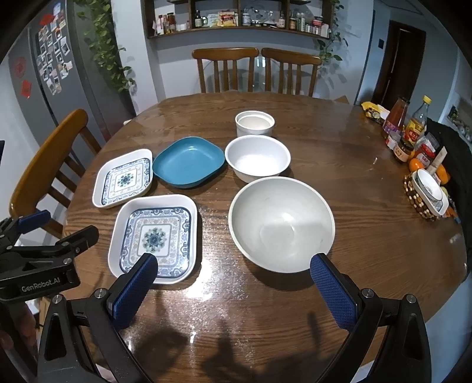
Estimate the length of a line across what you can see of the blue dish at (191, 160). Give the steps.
Physical size ≈ 12.4 cm
Edge pixels: (164, 181), (212, 143)
Apparent size = √((212 − 164)² + (181 − 143)²) = 61 px
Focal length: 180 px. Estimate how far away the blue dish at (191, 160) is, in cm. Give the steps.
Distance = focal length × physical size / apparent size = 180 × 12.4 / 61 = 36.6 cm
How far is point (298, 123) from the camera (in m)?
0.467
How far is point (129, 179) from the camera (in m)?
0.342
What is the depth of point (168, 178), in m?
0.337
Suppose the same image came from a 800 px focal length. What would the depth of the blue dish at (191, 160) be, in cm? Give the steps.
Distance = focal length × physical size / apparent size = 800 × 12.4 / 61 = 162.6 cm
